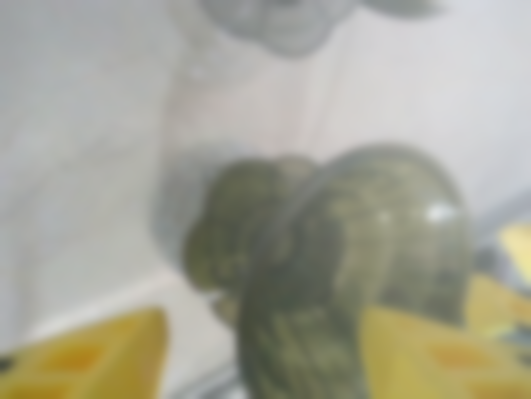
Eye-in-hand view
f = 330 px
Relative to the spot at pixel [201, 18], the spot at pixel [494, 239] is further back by 221 millimetres.
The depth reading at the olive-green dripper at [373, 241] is 152 millimetres.
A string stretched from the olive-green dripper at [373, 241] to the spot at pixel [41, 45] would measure 220 millimetres.
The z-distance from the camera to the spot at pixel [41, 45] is 195 millimetres.
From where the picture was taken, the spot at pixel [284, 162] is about 170 millimetres away.
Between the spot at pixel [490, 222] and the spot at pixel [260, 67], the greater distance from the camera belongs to the spot at pixel [490, 222].
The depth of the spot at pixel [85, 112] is 210 millimetres.
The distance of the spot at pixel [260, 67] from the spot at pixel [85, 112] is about 133 millimetres.
